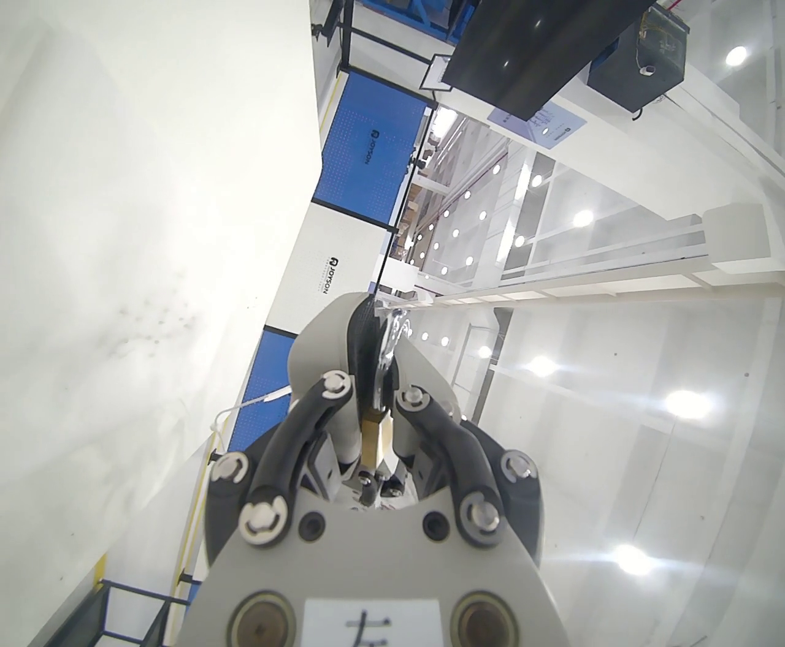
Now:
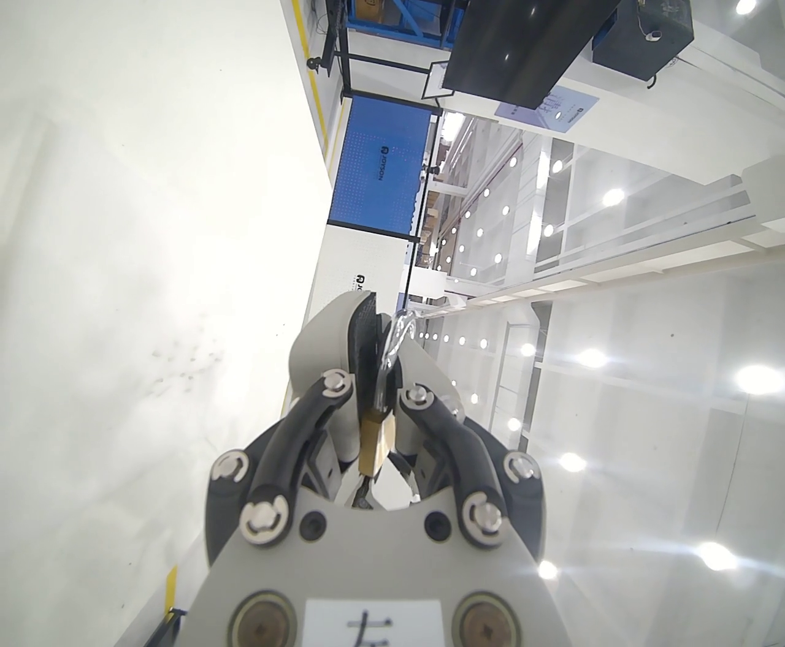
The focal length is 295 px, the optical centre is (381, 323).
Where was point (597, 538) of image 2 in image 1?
hidden
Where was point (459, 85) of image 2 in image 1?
[457, 82]
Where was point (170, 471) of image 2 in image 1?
[124, 439]
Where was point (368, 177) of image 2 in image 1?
[355, 159]
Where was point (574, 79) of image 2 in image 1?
[567, 98]
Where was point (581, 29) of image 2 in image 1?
[583, 50]
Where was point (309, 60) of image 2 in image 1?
[311, 26]
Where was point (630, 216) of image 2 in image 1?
[595, 239]
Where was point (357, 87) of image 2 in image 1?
[355, 64]
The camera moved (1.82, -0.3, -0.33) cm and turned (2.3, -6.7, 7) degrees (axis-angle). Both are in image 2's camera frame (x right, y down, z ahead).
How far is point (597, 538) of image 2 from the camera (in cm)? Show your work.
Same point in image 1: hidden, so can't triangulate
Estimated depth: about 368.7 cm
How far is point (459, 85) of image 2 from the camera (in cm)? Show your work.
Same point in image 1: (457, 82)
Lens distortion: too large to triangulate
Estimated depth: about 221.0 cm
